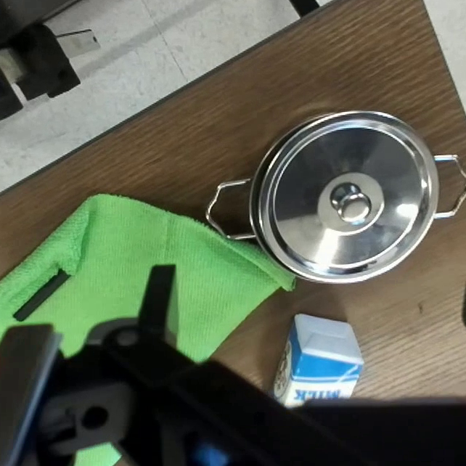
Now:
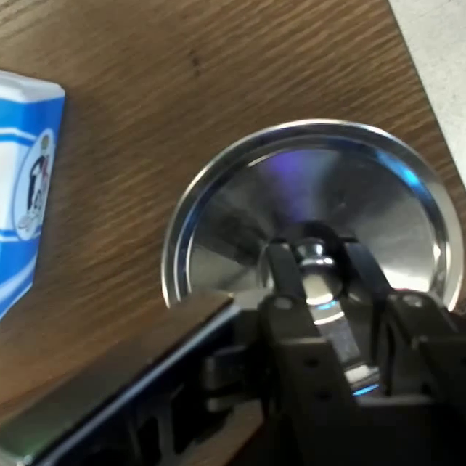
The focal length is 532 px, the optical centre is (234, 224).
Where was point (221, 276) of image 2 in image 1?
hidden
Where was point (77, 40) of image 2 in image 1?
[356, 301]
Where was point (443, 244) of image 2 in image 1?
out of view
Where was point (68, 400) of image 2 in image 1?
on the gripper
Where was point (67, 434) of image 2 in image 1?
on the gripper
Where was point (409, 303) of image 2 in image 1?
on the gripper
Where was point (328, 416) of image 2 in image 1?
on the gripper
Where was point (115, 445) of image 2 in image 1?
on the gripper
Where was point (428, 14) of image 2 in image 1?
out of view
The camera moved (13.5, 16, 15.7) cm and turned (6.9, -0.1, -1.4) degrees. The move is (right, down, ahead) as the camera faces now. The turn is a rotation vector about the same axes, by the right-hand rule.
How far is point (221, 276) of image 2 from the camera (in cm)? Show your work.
Match in image 1: hidden, so can't triangulate
Depth by eye ≈ 18.1 cm
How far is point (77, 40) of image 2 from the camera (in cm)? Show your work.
Match in image 1: (356, 301)
Lens distortion: small
With the camera's turn undone = (356, 301) rotated by (-6.9, 0.1, 1.4) degrees = (357, 371)
Disparity in y = 371 − 40 = 331 px
Pixels from centre = 371 − 224 = 147 px
Depth = (focal length × move down − pixels from centre × move ahead) ÷ disparity = (532 × 16 − 147 × 15.7) ÷ 331 = (8512 − 2307.9) ÷ 331 = 6204.1 ÷ 331 = 18.7 cm
